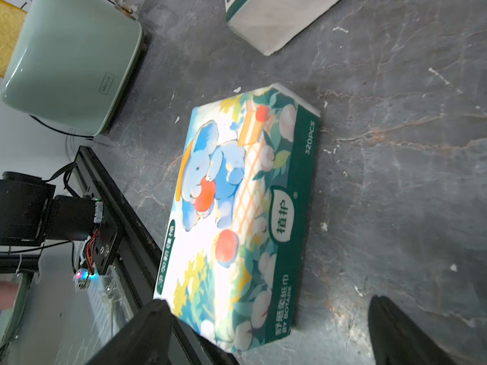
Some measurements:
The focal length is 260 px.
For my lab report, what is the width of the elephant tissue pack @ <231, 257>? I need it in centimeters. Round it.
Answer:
roughly 10cm
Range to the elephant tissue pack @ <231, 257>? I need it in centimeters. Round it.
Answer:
roughly 14cm
